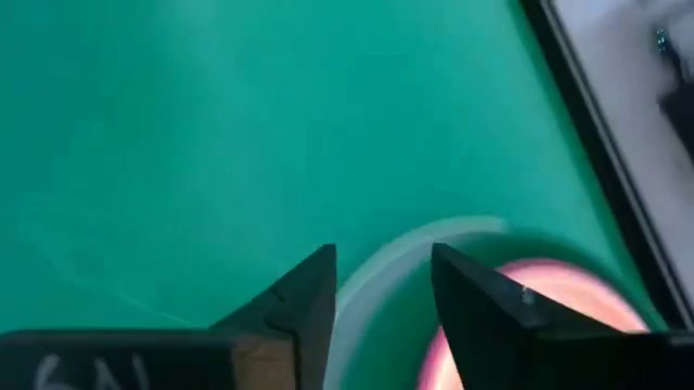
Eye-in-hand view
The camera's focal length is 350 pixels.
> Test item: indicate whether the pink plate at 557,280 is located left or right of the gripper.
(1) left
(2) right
2
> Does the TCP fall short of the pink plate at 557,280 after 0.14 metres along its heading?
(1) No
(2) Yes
1
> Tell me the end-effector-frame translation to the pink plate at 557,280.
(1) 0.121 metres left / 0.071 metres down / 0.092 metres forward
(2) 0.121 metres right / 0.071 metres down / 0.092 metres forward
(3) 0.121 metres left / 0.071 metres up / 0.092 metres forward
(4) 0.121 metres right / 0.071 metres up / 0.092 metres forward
2
